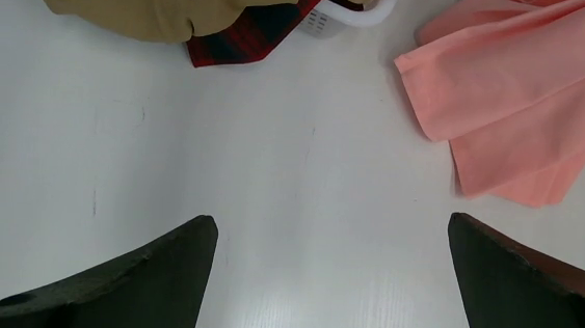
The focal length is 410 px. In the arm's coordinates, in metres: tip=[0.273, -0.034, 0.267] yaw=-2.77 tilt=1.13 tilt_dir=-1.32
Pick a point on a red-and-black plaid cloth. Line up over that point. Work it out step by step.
Red-and-black plaid cloth: at (249, 29)
Where the gripper would land: (267, 244)
Offset right in the picture ~ -0.026 m
Offset up in the picture ~ 0.173 m
Picture right, in the arm's axes = (cos(yaw), sin(yaw)) = (cos(-2.77), sin(-2.77)) = (-0.932, -0.363)
Picture up, in the arm's axes = (-sin(yaw), cos(yaw)) = (0.363, -0.932)
Move = offset right * picture right + offset up * picture up = -0.026 * (-0.932, -0.363) + 0.173 * (0.363, -0.932) = (0.087, -0.152) m
Target = tip + move = (0.273, -0.034) + (0.087, -0.152) = (0.360, -0.186) m
Length of the move = sqrt(0.087**2 + (-0.152)**2) = 0.175 m
Lined up before moving (within 0.02 m)? 0.175 >= 0.02, so no
